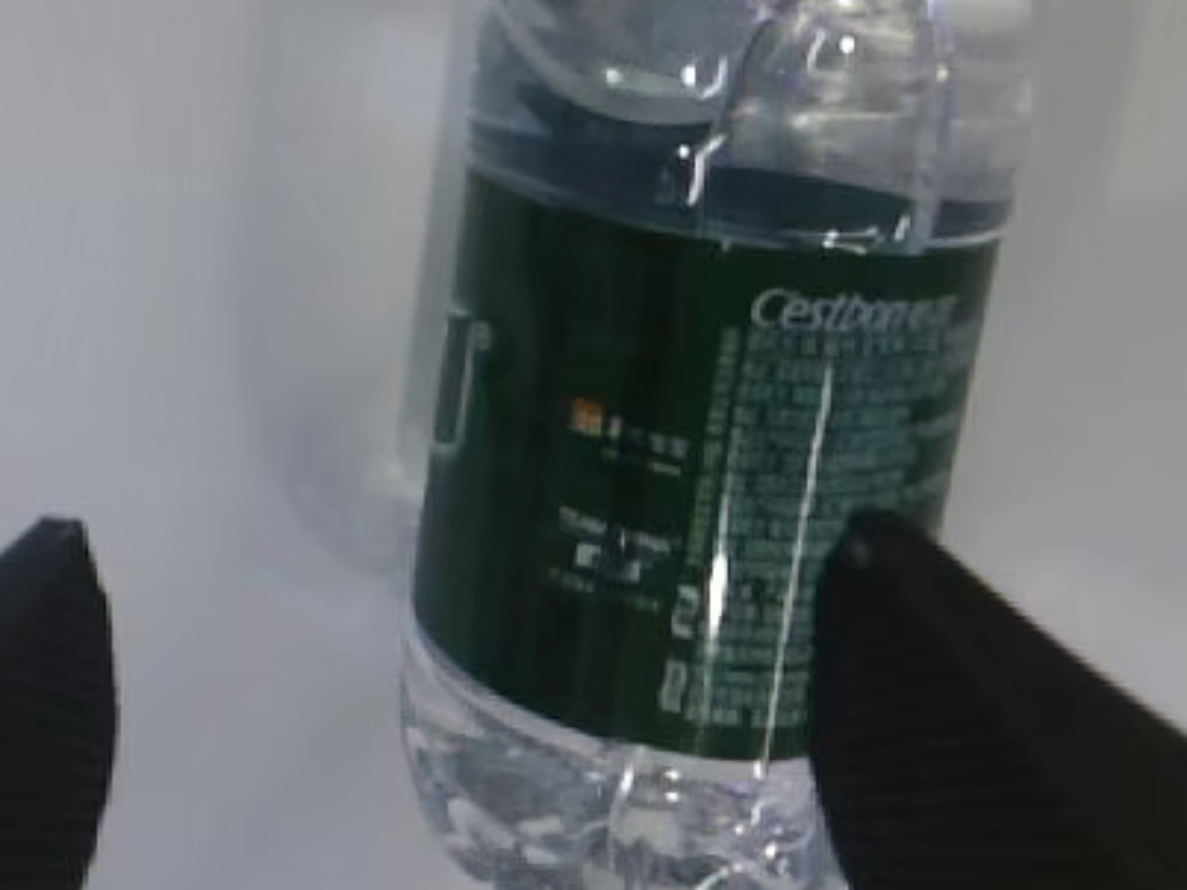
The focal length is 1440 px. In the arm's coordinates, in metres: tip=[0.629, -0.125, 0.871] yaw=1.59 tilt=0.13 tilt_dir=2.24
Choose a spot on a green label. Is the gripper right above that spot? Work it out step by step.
Green label: pixel (673, 411)
Going straight down, the gripper lands at: (415, 368)
Gap right in the image ≈ 0.022 m
Gap up in the image ≈ 0.005 m (measured in the arm's xy plane; from this camera angle, the point appears below the landing spot)
Image right, in the arm's axes = (cos(yaw), sin(yaw)) = (cos(1.59), sin(1.59)) = (-0.019, 1.000)
Image up, in the arm's axes = (-sin(yaw), cos(yaw)) = (-1.000, -0.019)
Move = gap right × image right + gap up × image up = 0.022 × (-0.019, 1.000) + 0.005 × (-1.000, -0.019) = (-0.005, 0.022) m
Target = tip + move = (0.629, -0.125) + (-0.005, 0.022) = (0.624, -0.103) m
Distance to move = √((-0.005)² + 0.022²) = 0.023 m
Lined up (within 0.02 m)? 0.023 ≥ 0.02, so no
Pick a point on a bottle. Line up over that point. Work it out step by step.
Bottle: pixel (749, 27)
Going straight down, the gripper lands at: (415, 368)
Gap right in the image ≈ 0.030 m
Gap up in the image ≈ 0.039 m
Image right, in the arm's axes = (cos(yaw), sin(yaw)) = (cos(1.59), sin(1.59)) = (-0.019, 1.000)
Image up, in the arm's axes = (-sin(yaw), cos(yaw)) = (-1.000, -0.019)
Move = gap right × image right + gap up × image up = 0.030 × (-0.019, 1.000) + 0.039 × (-1.000, -0.019) = (-0.040, 0.029) m
Target = tip + move = (0.629, -0.125) + (-0.040, 0.029) = (0.589, -0.096) m
Distance to move = √((-0.040)² + 0.029²) = 0.049 m
Lined up before the move (within 0.02 m)? 0.049 ≥ 0.02, so no
